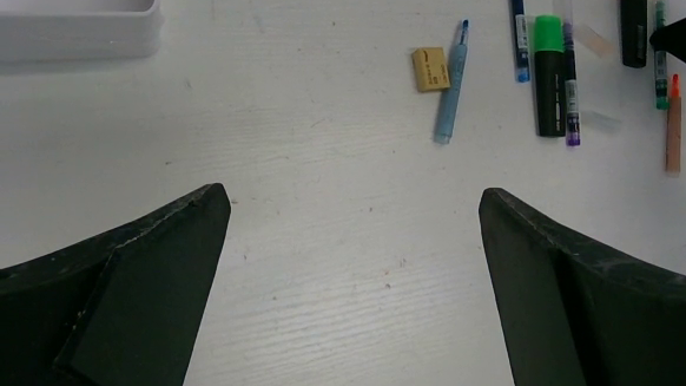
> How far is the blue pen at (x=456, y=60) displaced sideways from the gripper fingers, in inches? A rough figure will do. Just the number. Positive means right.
3
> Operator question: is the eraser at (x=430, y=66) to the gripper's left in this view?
No.
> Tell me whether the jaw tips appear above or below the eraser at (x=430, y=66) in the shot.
Below.
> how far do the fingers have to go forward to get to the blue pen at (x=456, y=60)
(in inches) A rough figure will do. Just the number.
8
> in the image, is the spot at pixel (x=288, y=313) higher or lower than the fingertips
Lower.
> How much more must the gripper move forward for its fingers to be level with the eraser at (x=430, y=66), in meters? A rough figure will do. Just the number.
0.19
